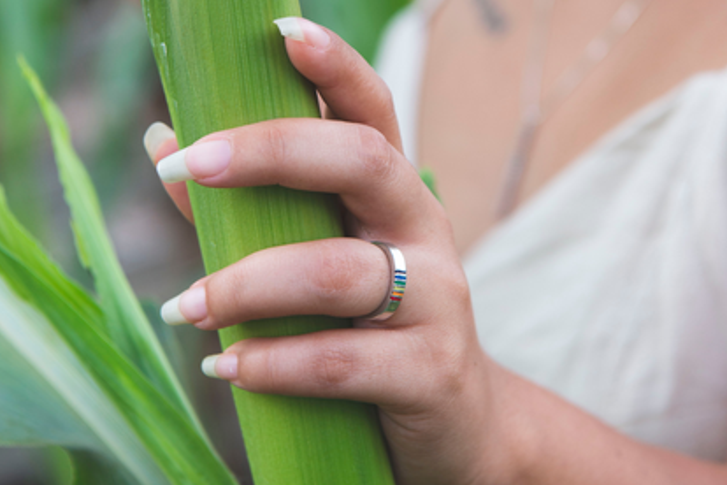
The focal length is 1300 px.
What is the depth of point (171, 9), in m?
0.325
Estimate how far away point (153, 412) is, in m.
0.390
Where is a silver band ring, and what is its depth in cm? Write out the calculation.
Pixel: (394, 283)
Endpoints: (385, 320), (397, 248)
Apparent size = sqrt((397 - 385)**2 + (320 - 248)**2) = 73 px
Physical size ~ 1.9 cm
Distance = focal length * physical size / apparent size = 1300 * 1.9 / 73 = 33.8 cm
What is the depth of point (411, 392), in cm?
34.0
